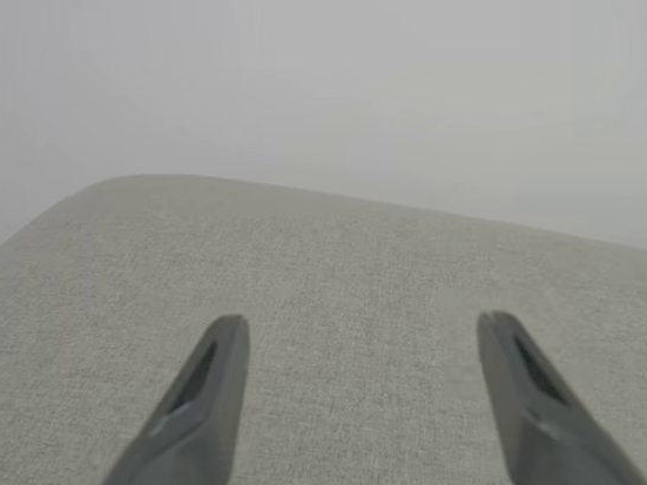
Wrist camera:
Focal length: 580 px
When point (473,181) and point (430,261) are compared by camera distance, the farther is point (473,181).
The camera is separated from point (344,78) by 57 cm.
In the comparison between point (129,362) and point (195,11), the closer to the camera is point (129,362).
